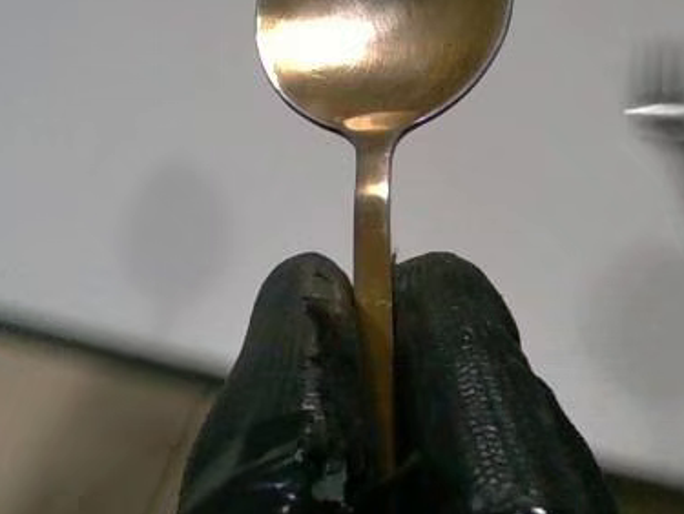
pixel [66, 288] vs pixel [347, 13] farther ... Pixel [66, 288].
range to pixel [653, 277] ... 10.3 inches.
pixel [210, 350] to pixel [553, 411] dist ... 7.4 inches.
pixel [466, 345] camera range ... 2.9 inches.
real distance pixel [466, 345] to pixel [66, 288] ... 8.6 inches.
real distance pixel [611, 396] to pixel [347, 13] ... 6.3 inches.
